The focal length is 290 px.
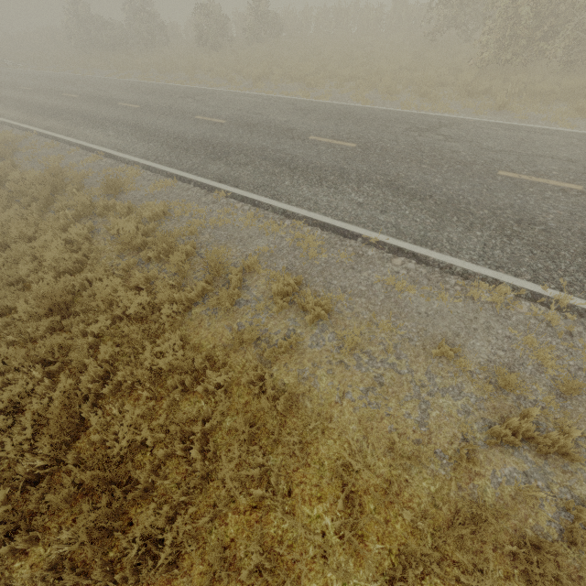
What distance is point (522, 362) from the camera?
4.63 metres

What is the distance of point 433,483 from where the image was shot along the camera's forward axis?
3754 mm

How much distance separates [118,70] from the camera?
70.6ft

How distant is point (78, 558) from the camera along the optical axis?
3672mm

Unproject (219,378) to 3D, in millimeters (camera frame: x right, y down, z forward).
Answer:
(-1192, 1384, 4738)

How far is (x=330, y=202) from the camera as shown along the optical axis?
25.1ft

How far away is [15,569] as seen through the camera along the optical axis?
3.75 meters

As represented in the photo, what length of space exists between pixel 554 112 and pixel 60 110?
72.9ft

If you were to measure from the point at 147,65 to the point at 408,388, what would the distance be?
27884 mm

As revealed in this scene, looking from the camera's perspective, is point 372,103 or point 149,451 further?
point 372,103

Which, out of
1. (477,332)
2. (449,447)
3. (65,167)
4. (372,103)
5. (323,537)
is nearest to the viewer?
(323,537)

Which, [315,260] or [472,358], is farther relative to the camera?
[315,260]

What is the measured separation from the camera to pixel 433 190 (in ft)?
24.3

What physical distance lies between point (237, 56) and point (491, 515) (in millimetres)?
24951

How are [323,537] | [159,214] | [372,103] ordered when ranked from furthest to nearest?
1. [372,103]
2. [159,214]
3. [323,537]

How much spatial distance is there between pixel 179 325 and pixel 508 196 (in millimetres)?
8029

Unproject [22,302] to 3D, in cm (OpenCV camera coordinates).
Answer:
(-573, 20, 621)

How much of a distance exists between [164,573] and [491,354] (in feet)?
17.7

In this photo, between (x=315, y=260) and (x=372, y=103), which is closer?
(x=315, y=260)

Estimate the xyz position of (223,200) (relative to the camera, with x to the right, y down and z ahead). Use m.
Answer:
(-2.01, -2.68, 8.53)

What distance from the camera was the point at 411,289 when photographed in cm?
574

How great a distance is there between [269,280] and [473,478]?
182 inches

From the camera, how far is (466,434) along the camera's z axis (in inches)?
160
